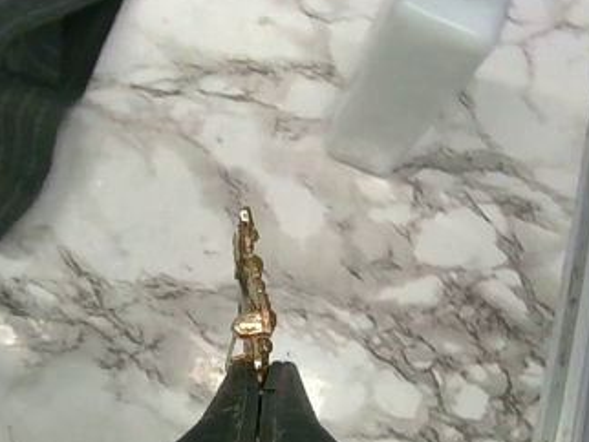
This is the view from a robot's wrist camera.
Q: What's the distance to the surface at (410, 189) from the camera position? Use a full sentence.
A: As far as I can tell, the surface at (410, 189) is 44.8 centimetres from the camera.
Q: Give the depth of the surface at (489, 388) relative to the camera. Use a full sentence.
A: The scene depth at the surface at (489, 388) is 42.1 centimetres.
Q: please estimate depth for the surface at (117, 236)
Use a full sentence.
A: The estimated depth of the surface at (117, 236) from the camera is 41.5 centimetres.
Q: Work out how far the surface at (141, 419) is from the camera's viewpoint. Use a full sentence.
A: The estimated depth of the surface at (141, 419) from the camera is 39.0 centimetres.
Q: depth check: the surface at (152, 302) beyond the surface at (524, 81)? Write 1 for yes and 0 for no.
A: 0
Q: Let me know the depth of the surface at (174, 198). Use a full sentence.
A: Measured from the camera, the surface at (174, 198) is 42.6 centimetres away.
